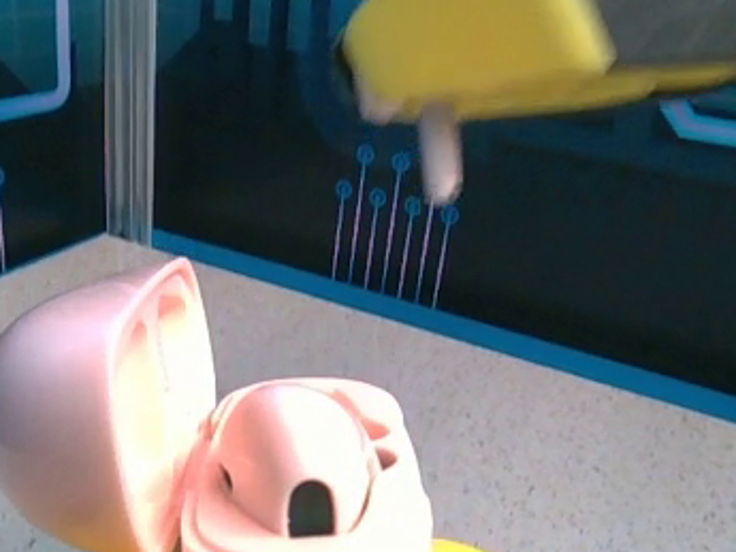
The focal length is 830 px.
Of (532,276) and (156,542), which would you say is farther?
(532,276)

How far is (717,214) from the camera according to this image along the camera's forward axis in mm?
688

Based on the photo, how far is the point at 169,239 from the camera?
92.2 centimetres

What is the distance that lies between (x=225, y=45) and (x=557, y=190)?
1.169ft

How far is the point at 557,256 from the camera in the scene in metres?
0.754

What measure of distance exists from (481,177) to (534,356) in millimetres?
167

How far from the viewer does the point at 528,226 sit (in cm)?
75.6

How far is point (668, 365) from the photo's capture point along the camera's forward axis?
741mm

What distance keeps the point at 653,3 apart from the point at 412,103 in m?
0.039

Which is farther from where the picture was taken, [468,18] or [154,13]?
[154,13]

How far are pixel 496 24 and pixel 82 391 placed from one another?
0.090 meters

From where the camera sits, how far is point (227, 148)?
34.02 inches

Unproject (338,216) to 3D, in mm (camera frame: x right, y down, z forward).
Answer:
(-31, -60, 834)

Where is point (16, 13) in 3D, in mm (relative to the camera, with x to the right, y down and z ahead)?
(-319, -238, 730)

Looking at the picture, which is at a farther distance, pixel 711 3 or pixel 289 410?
pixel 711 3

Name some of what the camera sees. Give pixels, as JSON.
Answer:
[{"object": "pink earbud", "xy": [438, 158]}]

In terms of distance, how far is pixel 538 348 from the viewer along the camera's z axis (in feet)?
2.522

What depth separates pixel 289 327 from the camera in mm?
731
